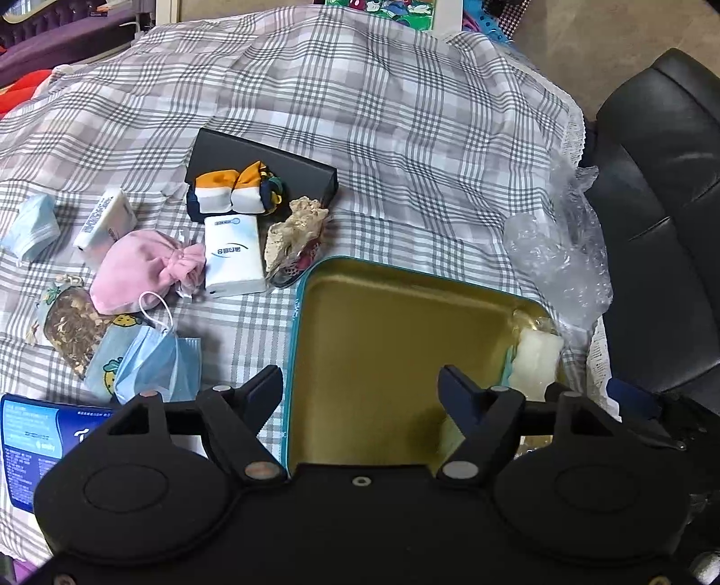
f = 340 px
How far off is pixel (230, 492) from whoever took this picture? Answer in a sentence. Pixel (230, 492) sits about 5.3 cm away.
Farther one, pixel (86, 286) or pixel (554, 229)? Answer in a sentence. Pixel (554, 229) is further.
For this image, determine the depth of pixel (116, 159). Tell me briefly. Roughly 33.4 cm.
